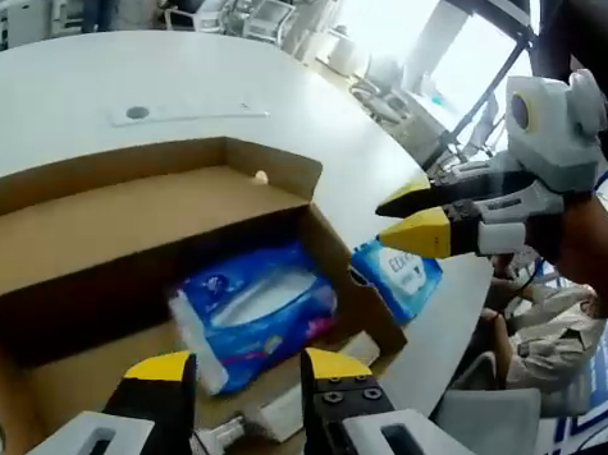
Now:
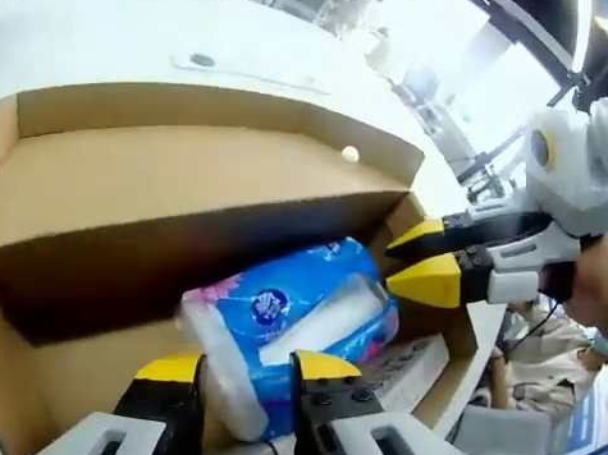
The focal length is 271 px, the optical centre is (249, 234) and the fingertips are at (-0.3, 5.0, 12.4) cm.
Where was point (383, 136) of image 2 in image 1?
[288, 156]
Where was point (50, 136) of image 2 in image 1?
[18, 211]
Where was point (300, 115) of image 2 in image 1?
[219, 150]
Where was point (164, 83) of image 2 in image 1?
[102, 152]
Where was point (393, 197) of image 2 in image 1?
[299, 210]
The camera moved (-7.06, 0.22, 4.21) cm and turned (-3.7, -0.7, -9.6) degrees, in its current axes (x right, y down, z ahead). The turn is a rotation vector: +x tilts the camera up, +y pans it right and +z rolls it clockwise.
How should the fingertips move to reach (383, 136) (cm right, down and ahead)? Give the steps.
In image 1: (288, 156)
Lens distortion: too large to triangulate
Estimated depth ≈ 21.9 cm
Right of the camera ≈ 12.5 cm
Down from the camera ≈ -9.2 cm
From the fingertips = (right, down, depth) − fingertips = (12.5, -9.2, 21.9) − (-0.3, 5.0, 12.4) = (12.8, -14.2, 9.5) cm
Between the fingers? no
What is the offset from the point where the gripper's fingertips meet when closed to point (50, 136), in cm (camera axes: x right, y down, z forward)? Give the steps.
In image 1: (18, 211)
Lens distortion: too large to triangulate
Estimated depth ≈ 15.7 cm
Right of the camera ≈ -15.4 cm
Down from the camera ≈ -7.6 cm
From the fingertips = (right, down, depth) − fingertips = (-15.4, -7.6, 15.7) − (-0.3, 5.0, 12.4) = (-15.1, -12.6, 3.3) cm
Between the fingers? no
